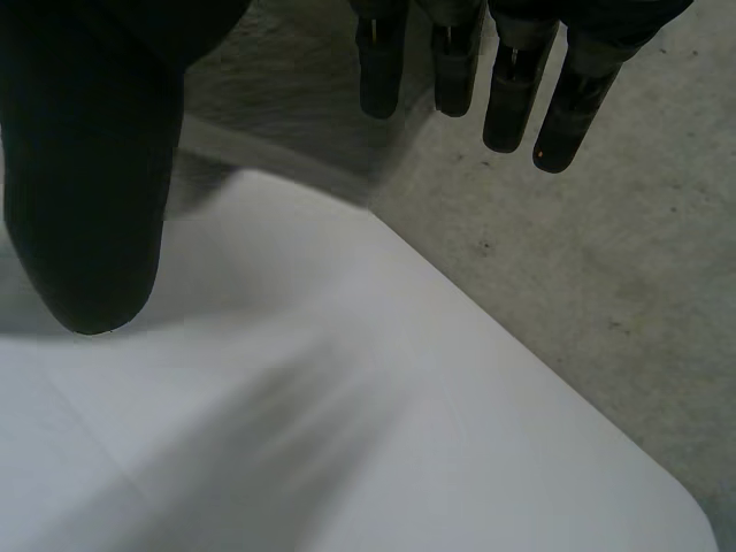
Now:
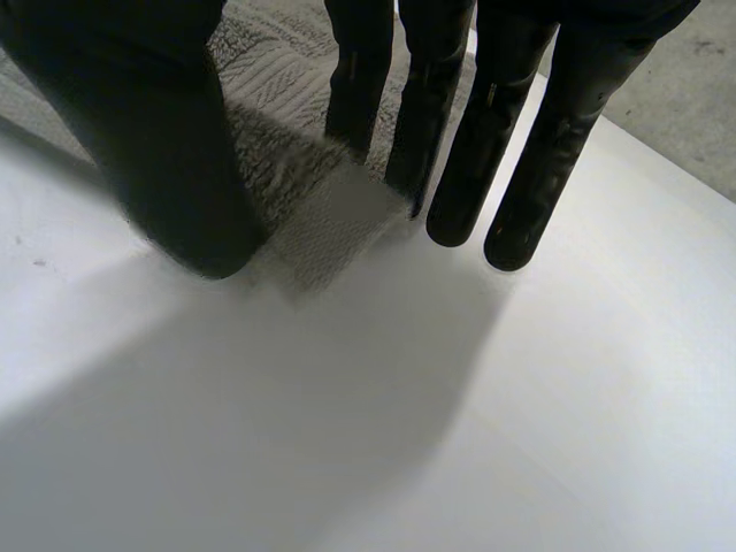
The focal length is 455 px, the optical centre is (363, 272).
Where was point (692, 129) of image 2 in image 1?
[608, 383]
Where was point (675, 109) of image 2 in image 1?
[595, 366]
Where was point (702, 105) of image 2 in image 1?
[615, 367]
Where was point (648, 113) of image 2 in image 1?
[574, 364]
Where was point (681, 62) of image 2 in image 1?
[599, 333]
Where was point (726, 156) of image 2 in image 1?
[634, 410]
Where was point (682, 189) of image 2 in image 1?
[598, 451]
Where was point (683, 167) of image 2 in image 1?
[602, 411]
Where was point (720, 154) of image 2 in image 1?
[629, 407]
